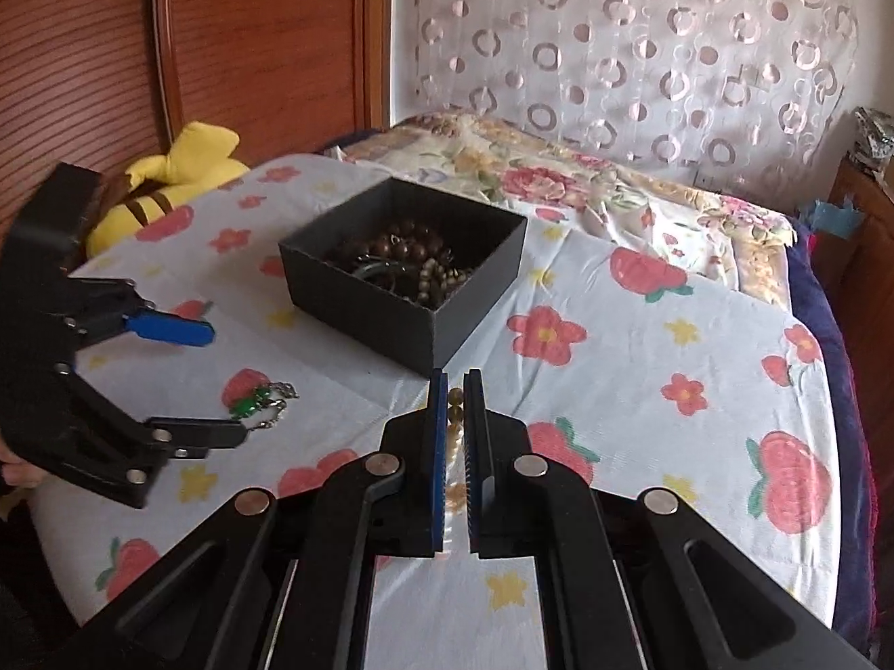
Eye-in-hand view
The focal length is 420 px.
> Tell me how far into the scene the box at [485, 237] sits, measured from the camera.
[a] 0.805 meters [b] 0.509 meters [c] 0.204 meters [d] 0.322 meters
[d] 0.322 meters
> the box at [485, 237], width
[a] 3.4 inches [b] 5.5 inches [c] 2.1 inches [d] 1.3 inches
[b] 5.5 inches
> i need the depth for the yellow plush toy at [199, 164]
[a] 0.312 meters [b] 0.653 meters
[b] 0.653 meters
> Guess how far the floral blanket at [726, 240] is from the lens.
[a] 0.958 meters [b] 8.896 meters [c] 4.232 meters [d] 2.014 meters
[a] 0.958 meters
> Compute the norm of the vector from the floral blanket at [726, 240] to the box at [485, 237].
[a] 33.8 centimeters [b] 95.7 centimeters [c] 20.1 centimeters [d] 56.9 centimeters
[b] 95.7 centimeters
